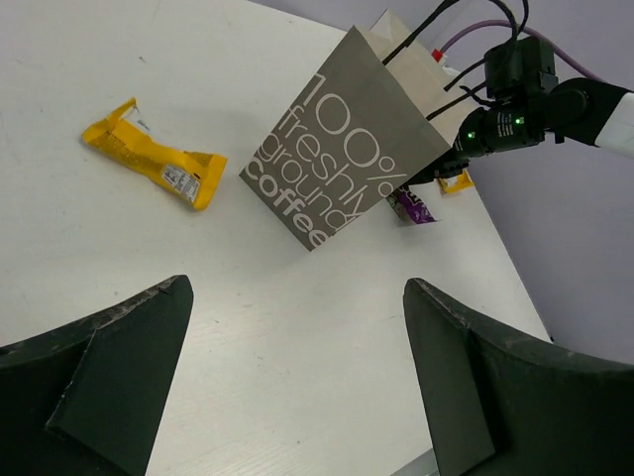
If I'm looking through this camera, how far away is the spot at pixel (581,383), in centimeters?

Roughly 5.3 cm.

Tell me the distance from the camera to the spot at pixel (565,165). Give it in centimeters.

The spot at pixel (565,165) sits about 68.9 cm away.

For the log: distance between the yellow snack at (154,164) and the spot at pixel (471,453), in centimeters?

Close to 37.8 cm.

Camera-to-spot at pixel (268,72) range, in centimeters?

Maybe 57.9 cm.

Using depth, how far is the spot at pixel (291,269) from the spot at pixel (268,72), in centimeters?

Roughly 31.4 cm in a straight line.

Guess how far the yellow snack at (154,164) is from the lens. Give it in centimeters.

Its depth is about 38.8 cm.

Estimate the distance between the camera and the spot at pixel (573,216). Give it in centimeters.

Looks like 68.6 cm.

